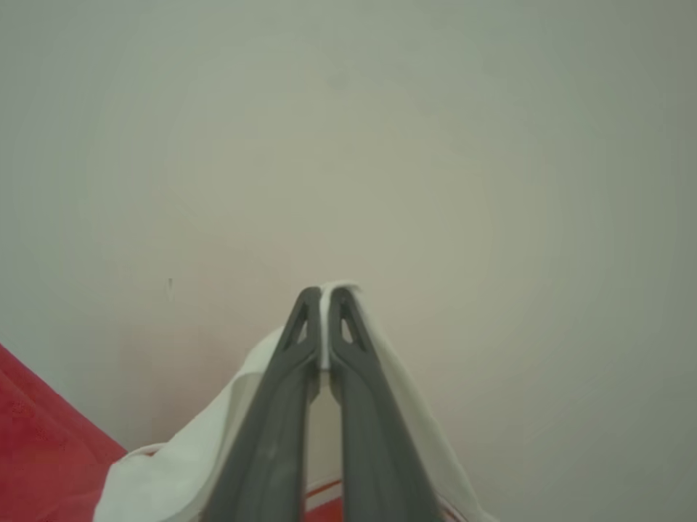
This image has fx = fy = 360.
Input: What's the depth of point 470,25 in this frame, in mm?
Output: About 272 mm
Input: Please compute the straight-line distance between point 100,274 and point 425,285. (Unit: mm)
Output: About 275 mm
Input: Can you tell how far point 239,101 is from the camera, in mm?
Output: About 266 mm
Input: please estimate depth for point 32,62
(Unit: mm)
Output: About 292 mm
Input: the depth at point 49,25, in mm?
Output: About 293 mm
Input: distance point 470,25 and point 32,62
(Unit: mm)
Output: About 375 mm
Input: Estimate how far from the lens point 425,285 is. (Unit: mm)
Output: About 265 mm
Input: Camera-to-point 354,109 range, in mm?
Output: About 273 mm
